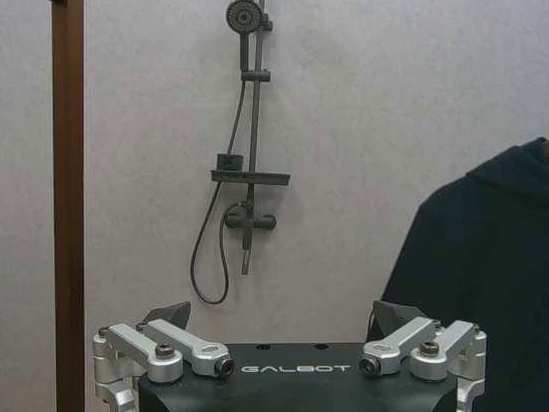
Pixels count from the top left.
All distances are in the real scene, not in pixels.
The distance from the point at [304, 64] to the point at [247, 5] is 32 centimeters.
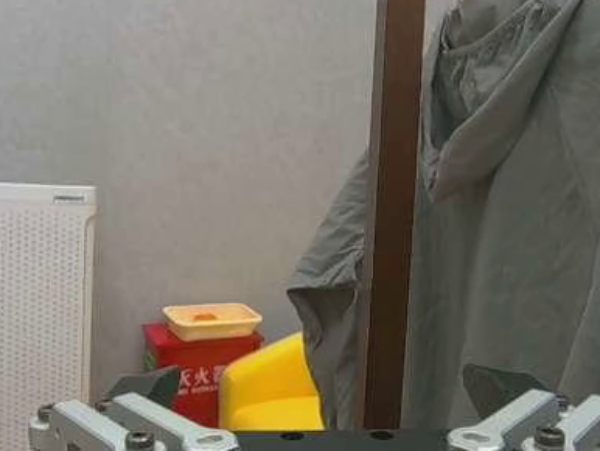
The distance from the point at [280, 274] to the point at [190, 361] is 48 centimeters.
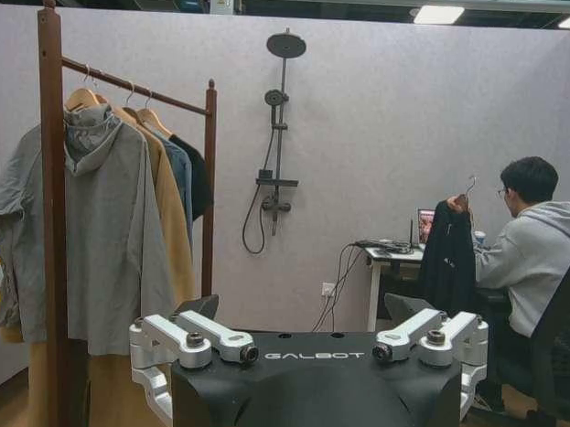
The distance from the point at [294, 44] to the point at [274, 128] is 53 centimeters.
